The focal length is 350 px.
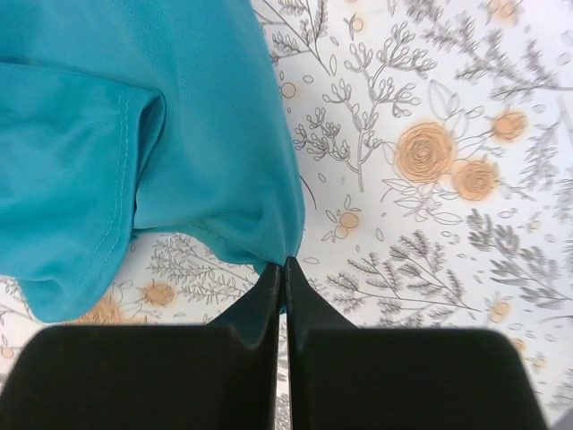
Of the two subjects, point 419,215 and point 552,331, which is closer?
point 419,215

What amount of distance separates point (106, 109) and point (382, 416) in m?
0.229

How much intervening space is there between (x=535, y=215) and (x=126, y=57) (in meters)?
0.282

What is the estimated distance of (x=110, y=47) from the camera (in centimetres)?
19.7

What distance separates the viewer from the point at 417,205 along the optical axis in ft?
0.785

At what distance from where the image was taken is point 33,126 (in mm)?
212

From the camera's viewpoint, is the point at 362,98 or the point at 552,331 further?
the point at 552,331

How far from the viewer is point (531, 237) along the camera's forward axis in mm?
247

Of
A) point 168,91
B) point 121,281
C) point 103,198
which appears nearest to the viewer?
point 168,91

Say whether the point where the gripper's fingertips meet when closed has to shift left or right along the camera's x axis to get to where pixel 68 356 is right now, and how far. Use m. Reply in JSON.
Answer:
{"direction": "left", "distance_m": 0.019}

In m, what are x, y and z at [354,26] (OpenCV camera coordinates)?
(0.040, -0.114, 0.206)

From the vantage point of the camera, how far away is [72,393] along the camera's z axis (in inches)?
1.18

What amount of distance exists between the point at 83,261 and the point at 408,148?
0.227m

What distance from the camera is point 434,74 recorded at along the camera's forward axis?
215 mm

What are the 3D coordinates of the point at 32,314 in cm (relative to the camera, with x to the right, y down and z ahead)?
(-19.0, 7.2, 26.0)

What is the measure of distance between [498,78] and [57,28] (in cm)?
26.3

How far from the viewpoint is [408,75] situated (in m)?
0.215

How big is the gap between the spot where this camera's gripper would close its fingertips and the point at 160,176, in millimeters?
113

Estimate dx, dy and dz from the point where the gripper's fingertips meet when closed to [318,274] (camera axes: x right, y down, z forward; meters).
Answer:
(0.024, 0.021, 0.104)

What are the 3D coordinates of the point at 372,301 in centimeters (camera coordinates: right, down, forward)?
(6.4, 6.1, 26.1)

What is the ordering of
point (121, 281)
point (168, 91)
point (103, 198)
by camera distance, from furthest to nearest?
point (121, 281), point (103, 198), point (168, 91)

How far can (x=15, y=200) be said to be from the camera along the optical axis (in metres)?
0.220

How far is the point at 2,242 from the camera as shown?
22.3 centimetres

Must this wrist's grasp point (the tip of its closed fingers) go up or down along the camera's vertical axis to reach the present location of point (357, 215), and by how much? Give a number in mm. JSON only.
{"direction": "up", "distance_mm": 22}

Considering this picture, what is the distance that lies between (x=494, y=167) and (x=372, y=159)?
8.2cm

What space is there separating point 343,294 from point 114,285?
0.167m
